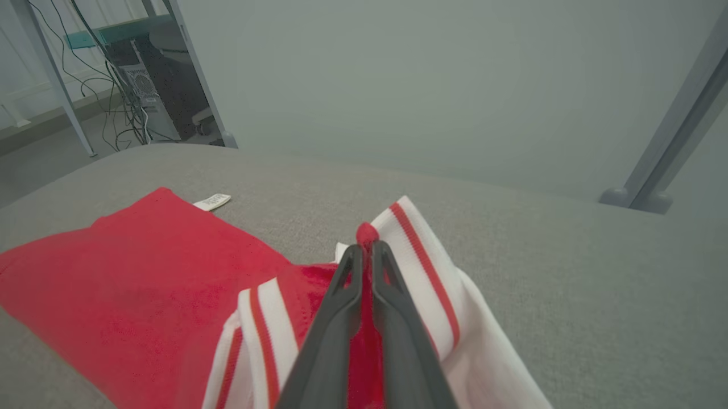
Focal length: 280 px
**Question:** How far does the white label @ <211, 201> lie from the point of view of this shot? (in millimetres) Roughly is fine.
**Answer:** Roughly 312 mm.

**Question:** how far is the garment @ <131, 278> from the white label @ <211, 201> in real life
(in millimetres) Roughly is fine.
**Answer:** Roughly 120 mm.

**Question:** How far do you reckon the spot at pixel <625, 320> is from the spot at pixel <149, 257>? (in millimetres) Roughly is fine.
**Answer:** Roughly 346 mm.

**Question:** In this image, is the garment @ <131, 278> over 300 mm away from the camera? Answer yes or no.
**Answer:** No.

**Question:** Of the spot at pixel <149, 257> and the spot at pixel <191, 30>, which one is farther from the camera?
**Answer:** The spot at pixel <191, 30>.

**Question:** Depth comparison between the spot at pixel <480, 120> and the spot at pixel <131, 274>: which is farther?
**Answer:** The spot at pixel <480, 120>.

